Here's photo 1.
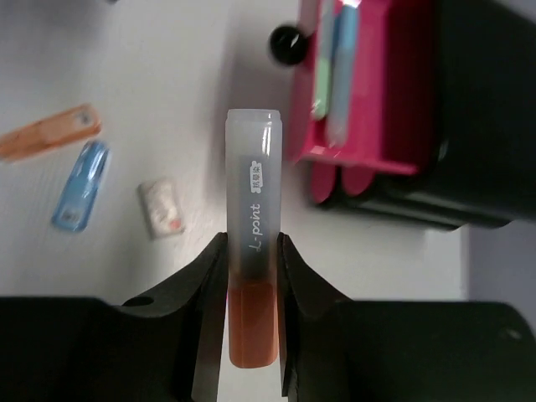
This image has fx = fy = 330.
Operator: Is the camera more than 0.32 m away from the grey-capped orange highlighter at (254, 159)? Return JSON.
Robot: {"answer": false}
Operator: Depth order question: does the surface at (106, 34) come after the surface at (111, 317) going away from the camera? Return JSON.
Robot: {"answer": true}
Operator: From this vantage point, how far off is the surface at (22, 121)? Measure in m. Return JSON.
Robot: {"answer_m": 0.292}
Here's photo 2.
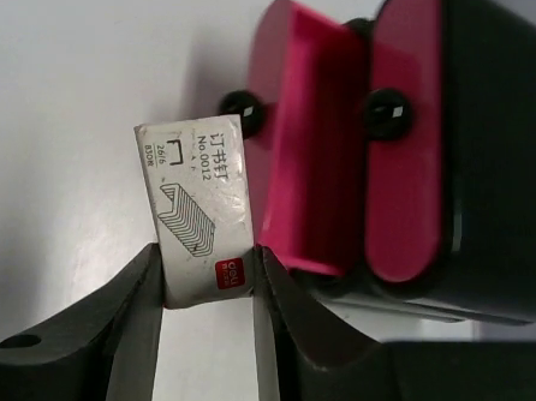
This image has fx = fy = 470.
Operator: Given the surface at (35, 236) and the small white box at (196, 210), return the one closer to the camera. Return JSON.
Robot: {"answer": "small white box at (196, 210)"}
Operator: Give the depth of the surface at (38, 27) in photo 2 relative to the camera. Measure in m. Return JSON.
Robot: {"answer_m": 0.323}
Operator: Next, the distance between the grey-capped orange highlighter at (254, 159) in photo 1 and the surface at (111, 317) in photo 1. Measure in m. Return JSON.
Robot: {"answer_m": 0.101}
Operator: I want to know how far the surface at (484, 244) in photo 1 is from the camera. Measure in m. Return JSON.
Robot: {"answer_m": 0.480}
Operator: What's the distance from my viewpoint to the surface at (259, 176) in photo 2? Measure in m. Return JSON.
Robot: {"answer_m": 0.277}
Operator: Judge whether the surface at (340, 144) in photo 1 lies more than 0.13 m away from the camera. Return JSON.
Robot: {"answer": true}
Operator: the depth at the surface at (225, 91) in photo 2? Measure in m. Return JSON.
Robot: {"answer_m": 0.396}
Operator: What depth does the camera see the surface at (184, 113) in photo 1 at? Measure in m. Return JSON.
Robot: {"answer_m": 0.349}
